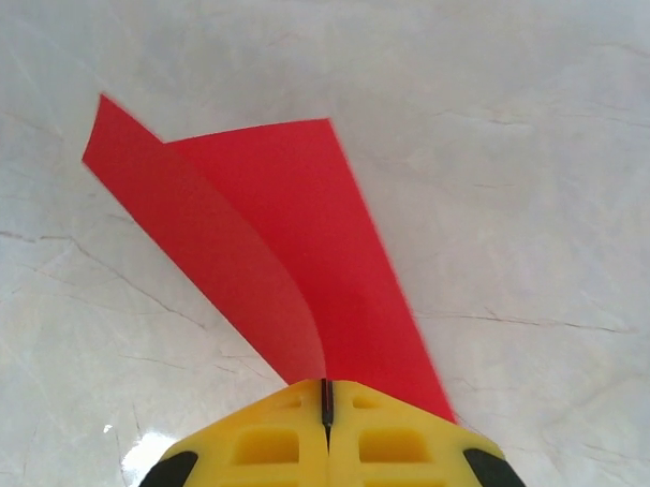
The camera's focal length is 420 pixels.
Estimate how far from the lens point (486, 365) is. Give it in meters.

0.167 meters.

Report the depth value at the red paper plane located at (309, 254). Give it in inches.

6.4 inches.

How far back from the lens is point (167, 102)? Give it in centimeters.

15.9 centimeters.

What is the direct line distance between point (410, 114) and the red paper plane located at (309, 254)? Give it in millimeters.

69 millimeters.

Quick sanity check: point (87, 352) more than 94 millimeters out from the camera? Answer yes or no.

Yes.

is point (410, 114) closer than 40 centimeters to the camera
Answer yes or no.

Yes.

